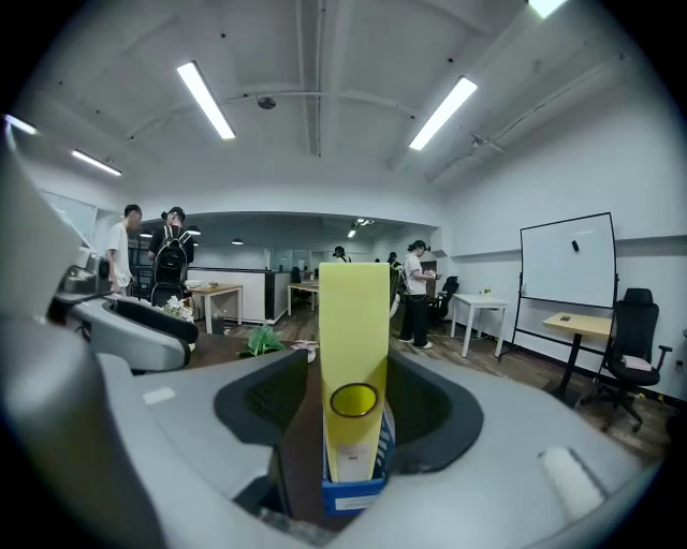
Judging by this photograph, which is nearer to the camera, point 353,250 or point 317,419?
point 317,419

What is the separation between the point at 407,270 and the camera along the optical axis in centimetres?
214.6

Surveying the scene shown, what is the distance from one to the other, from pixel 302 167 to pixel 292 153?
0.39 meters

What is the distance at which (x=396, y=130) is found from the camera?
6.808ft

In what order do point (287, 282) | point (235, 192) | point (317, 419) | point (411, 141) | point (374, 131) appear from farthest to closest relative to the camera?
point (287, 282) > point (235, 192) > point (374, 131) > point (411, 141) > point (317, 419)

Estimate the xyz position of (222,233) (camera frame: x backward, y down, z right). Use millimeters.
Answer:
(-4871, -1401, -4399)

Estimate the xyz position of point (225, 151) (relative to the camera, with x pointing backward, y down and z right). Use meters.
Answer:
(-2.429, -2.512, -2.499)

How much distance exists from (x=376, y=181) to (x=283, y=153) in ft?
6.25

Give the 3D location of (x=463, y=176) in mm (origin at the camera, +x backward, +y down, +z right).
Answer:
(-2419, -1831, 2217)

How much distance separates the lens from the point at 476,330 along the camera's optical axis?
240.3 cm

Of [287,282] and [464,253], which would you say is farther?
[287,282]

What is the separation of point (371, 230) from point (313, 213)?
3.19 m

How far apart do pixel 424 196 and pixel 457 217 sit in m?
0.80

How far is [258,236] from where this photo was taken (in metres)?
5.07

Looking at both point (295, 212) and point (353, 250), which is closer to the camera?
point (295, 212)

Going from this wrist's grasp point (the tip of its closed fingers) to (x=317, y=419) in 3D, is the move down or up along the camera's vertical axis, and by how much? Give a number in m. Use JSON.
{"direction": "down", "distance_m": 0.269}

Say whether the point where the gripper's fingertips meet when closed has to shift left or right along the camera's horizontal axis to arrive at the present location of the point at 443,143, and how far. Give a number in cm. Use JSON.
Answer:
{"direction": "right", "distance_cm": 160.6}

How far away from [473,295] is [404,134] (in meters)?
2.88

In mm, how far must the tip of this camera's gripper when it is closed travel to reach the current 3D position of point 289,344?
620

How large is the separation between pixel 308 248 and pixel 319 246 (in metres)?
0.37

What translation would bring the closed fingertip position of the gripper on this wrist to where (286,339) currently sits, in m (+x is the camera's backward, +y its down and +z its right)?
(-2.105, 0.936, -0.883)

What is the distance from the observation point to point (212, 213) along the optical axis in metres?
2.58

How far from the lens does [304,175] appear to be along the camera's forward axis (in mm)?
2726

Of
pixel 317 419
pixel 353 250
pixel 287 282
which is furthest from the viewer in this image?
pixel 353 250

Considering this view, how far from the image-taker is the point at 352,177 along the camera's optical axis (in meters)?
2.84

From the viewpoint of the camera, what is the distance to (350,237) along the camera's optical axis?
553.0cm

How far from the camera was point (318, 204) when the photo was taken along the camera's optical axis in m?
2.77
